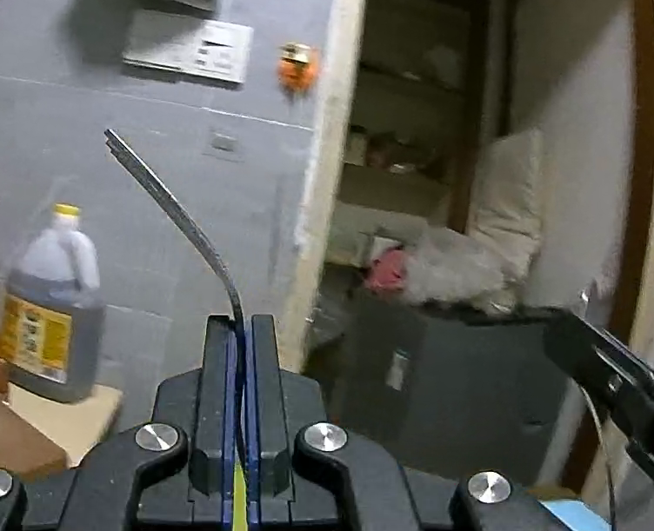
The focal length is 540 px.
Relative to the camera, the spot at pixel (x=394, y=441) sits at a depth of 1.23 m.
For the spot at pixel (x=290, y=47) versus the spot at pixel (x=331, y=285), the deeper object is the spot at pixel (x=331, y=285).
The photo places the spot at pixel (x=348, y=346) at a depth of 1.62 m.
As far as I can tell, the spot at pixel (x=513, y=134) is 1.88 m from the camera.
Along the camera's viewing axis, the spot at pixel (x=530, y=69) is 1.77 m out.
The straight-line distance between the spot at pixel (x=331, y=285) and the spot at pixel (x=234, y=77) is 1.39 m.
